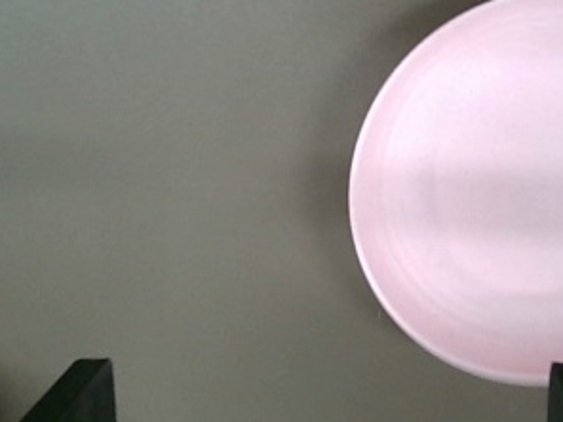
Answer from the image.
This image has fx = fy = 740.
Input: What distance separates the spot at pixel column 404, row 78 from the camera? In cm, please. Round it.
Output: roughly 34 cm
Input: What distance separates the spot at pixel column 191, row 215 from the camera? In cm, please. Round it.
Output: roughly 40 cm
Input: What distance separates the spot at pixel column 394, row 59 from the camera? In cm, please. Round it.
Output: roughly 36 cm
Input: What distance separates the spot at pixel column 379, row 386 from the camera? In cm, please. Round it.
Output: roughly 42 cm
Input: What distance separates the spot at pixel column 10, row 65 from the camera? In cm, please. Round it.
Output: roughly 38 cm
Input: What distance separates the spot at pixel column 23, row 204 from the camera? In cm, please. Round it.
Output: roughly 41 cm
